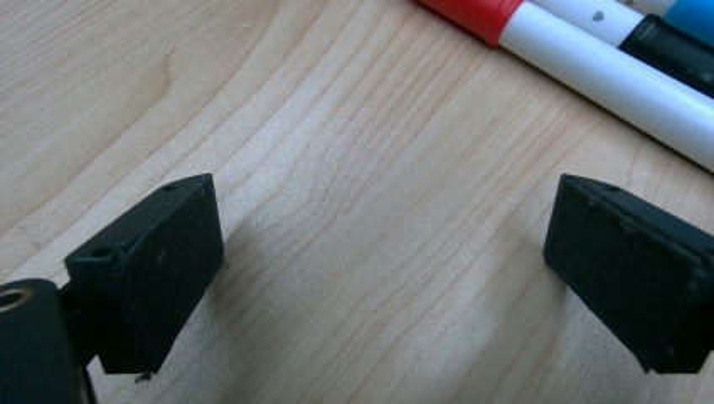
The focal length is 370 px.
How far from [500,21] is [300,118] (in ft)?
0.23

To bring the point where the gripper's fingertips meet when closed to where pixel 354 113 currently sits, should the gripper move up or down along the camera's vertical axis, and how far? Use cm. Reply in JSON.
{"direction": "up", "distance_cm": 3.0}

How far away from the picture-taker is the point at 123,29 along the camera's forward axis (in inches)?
5.10

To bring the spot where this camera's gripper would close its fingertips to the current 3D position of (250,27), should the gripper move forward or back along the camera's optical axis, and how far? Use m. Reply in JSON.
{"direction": "forward", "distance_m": 0.018}

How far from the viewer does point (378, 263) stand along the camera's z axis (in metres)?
0.10

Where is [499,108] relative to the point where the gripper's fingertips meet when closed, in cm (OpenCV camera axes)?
(3.5, -3.2, 0.5)

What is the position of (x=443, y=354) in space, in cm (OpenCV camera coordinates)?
(2.1, 3.7, 8.8)

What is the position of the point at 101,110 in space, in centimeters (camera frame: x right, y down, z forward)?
(-8.1, -2.9, 11.6)

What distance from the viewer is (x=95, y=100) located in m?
0.12

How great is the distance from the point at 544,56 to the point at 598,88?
18 millimetres

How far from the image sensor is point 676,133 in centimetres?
10.2

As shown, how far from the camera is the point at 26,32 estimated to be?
0.422 feet

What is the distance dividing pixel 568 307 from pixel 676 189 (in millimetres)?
51

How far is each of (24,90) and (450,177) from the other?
0.458 feet

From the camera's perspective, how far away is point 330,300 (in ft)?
0.30

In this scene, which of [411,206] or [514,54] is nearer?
[411,206]

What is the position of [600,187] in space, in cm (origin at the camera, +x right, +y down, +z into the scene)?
(4.8, -0.3, 7.1)

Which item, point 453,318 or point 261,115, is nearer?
point 453,318

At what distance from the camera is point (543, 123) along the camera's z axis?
4.49 inches

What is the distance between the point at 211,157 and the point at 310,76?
0.137ft

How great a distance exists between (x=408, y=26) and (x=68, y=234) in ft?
0.41

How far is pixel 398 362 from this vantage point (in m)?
0.09

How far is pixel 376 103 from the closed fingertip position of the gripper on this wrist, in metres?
0.03

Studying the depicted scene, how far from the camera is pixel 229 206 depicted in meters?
0.10
